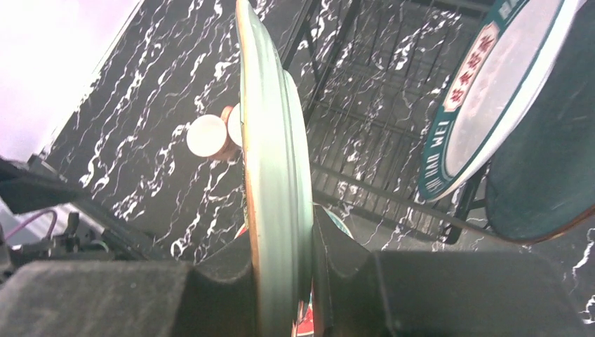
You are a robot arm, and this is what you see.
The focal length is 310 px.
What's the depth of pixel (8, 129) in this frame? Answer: Roughly 619 millimeters
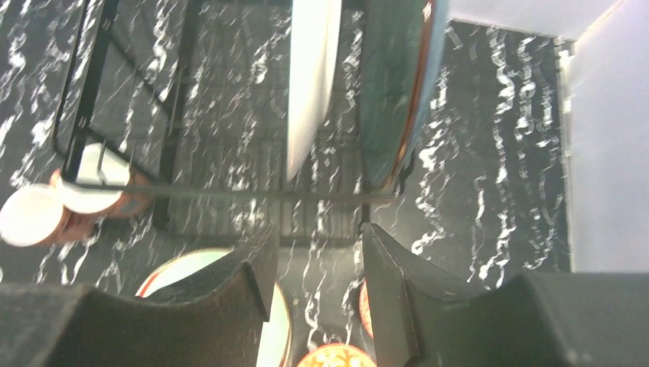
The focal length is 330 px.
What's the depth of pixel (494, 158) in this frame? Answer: Roughly 550 millimeters
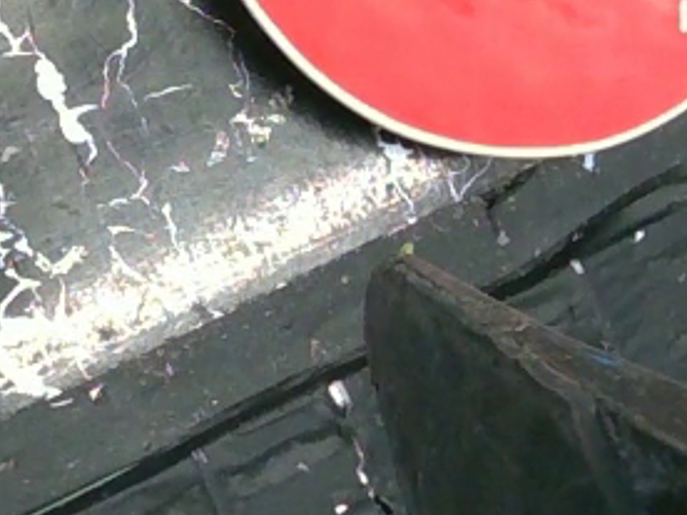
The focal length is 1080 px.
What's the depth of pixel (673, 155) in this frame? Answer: Roughly 422 millimeters
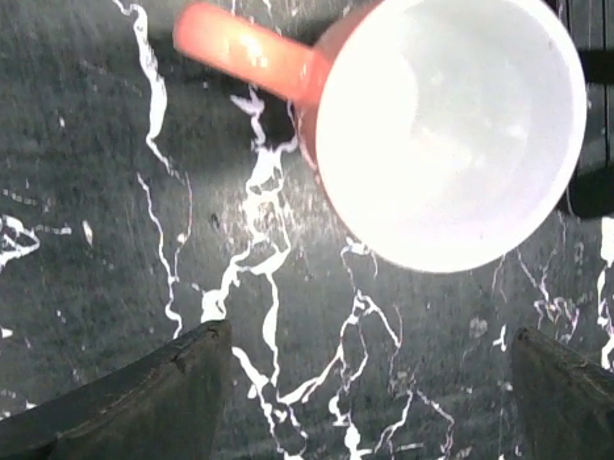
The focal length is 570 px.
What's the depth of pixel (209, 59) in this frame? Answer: Roughly 164 millimeters
